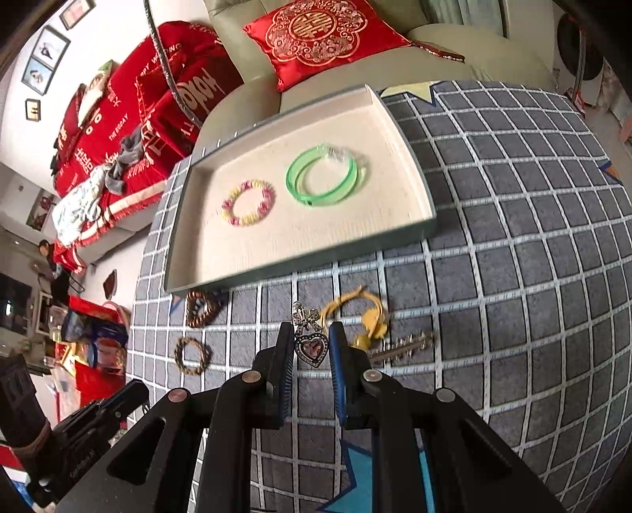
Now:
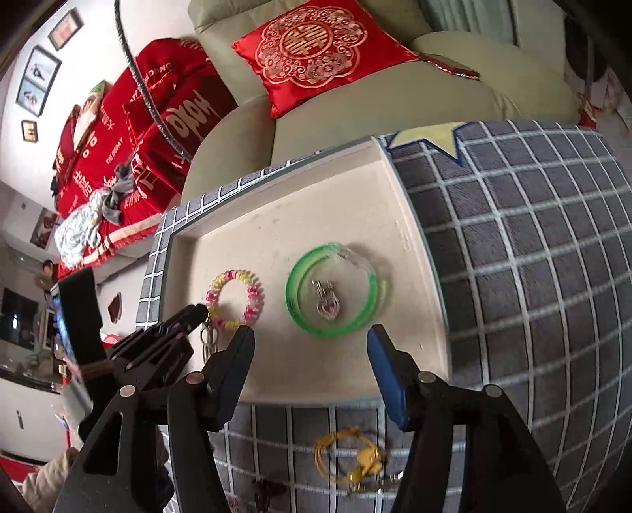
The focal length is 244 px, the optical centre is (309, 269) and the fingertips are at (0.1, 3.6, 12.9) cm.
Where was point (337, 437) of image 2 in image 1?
[341, 301]
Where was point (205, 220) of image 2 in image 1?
[222, 153]
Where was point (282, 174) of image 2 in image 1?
[291, 112]
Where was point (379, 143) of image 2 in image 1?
[371, 89]
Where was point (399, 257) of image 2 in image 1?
[386, 157]
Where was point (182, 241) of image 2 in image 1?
[199, 173]
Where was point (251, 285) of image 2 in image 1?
[265, 189]
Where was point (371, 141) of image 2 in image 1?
[365, 88]
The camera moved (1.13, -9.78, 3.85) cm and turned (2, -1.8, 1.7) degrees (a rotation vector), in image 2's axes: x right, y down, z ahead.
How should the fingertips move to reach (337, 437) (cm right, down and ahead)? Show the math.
Same point in image 1: (341, 301)
Lens distortion: too large to triangulate
Depth by eye ≈ 15.4 cm
Right of the camera ≈ 2.2 cm
Down from the camera ≈ 13.0 cm
Offset = (right, down, depth) − fingertips = (2.2, 13.0, 15.4) − (0.1, 3.6, 12.9) = (2.1, 9.4, 2.5) cm
Is that point where the fingertips would close? no
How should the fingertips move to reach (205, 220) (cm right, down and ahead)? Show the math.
Same point in image 1: (222, 153)
Lens distortion: too large to triangulate
Depth by eye ≈ 28.7 cm
Right of the camera ≈ -13.2 cm
Down from the camera ≈ -6.2 cm
Offset = (right, down, depth) − fingertips = (-13.2, -6.2, 28.7) − (0.1, 3.6, 12.9) = (-13.3, -9.8, 15.8) cm
Is that point where the fingertips would close? no
